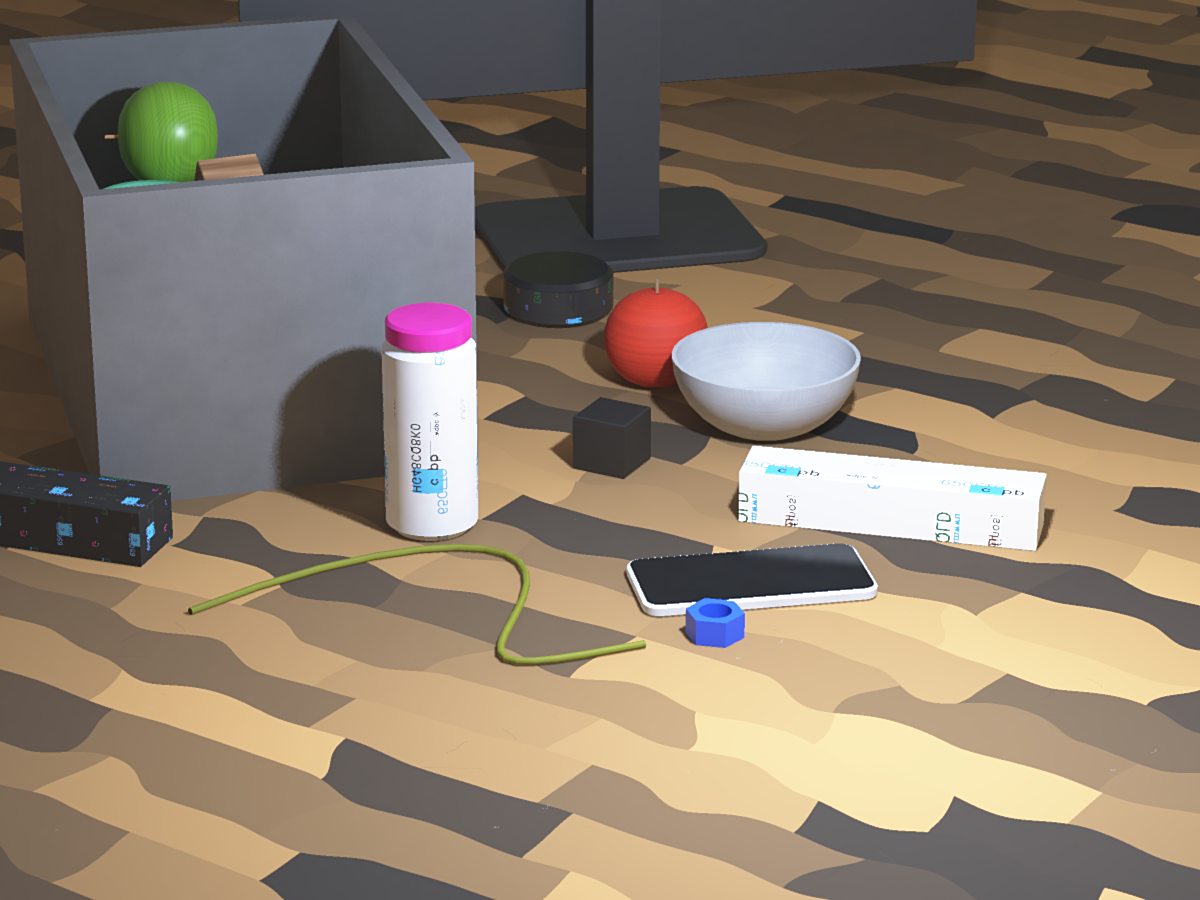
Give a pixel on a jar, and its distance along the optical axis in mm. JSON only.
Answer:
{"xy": [430, 421], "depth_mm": 2134}

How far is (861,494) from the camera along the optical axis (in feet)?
7.129

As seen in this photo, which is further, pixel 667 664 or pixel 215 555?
pixel 215 555

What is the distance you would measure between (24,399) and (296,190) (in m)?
0.340

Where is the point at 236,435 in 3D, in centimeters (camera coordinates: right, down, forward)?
(-24.5, -1.0, 222.8)

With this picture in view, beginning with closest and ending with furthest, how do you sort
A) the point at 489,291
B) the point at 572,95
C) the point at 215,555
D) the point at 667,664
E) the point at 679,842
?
the point at 679,842
the point at 667,664
the point at 215,555
the point at 489,291
the point at 572,95

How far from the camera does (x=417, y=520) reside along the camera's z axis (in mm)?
2162

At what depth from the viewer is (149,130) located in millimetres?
2419

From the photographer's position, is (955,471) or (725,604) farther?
(955,471)

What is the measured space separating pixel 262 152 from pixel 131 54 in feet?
0.424

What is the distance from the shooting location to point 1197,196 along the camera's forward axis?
282.3cm

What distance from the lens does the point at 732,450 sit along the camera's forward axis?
2.314 m

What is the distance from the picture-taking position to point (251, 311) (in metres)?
2.197

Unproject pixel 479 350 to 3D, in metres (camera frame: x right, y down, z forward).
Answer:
(-0.091, -0.075, 2.489)

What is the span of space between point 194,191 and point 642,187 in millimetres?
607

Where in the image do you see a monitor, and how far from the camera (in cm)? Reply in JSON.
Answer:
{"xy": [627, 94], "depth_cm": 264.7}

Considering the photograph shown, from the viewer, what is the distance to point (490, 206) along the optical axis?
2.766 m

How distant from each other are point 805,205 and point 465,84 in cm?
33.5

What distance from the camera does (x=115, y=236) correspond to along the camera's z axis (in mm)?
2151
